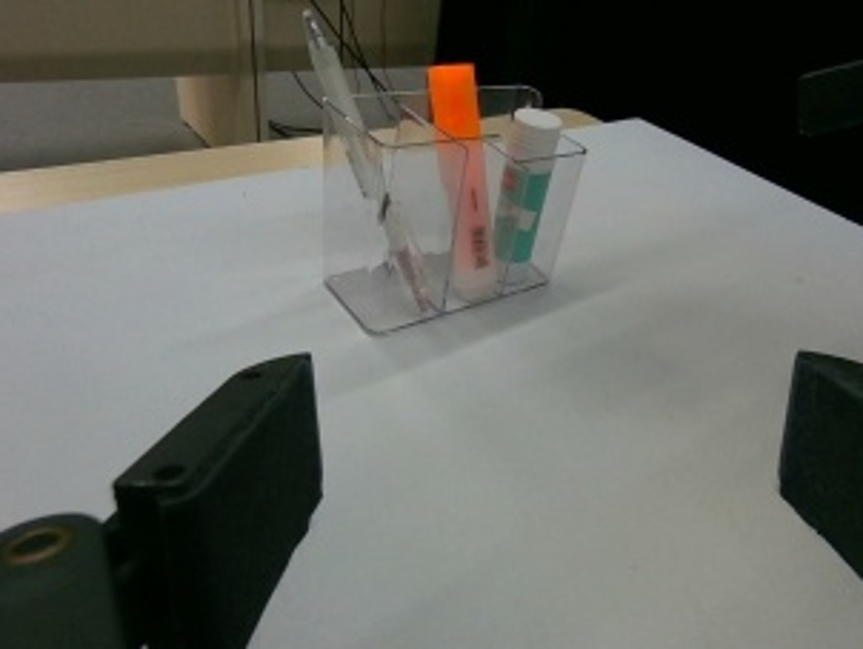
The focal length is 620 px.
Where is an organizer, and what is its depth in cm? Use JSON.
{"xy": [415, 184], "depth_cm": 27.0}
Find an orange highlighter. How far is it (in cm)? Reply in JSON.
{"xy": [450, 78], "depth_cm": 31.1}
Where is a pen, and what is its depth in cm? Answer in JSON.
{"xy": [404, 250], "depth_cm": 29.1}
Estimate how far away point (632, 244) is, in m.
0.455
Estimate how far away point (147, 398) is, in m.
0.259
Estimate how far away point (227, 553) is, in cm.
7.0
